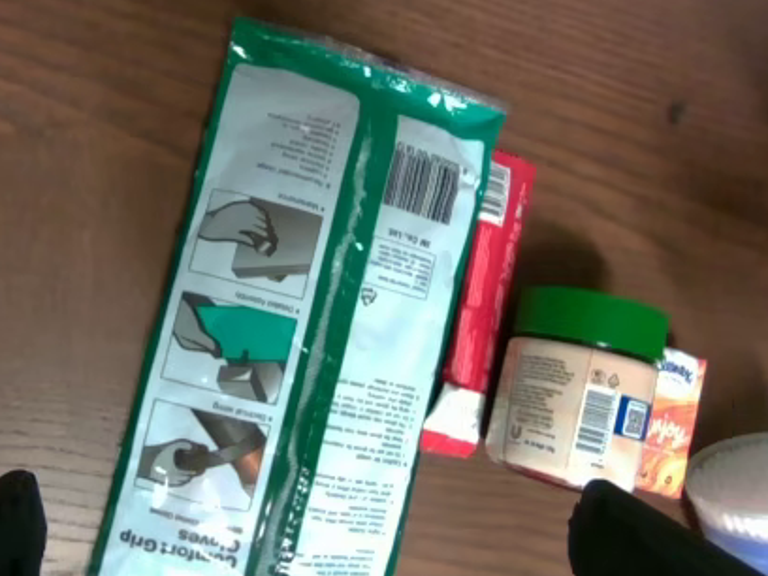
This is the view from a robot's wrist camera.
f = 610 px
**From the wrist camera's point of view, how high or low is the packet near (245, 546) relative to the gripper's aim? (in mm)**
Down 141 mm

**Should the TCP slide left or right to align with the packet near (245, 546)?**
Left

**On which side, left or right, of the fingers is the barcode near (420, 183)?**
Right

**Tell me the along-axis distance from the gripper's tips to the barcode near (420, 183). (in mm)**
About 213 mm

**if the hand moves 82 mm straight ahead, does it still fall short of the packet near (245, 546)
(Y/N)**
Y

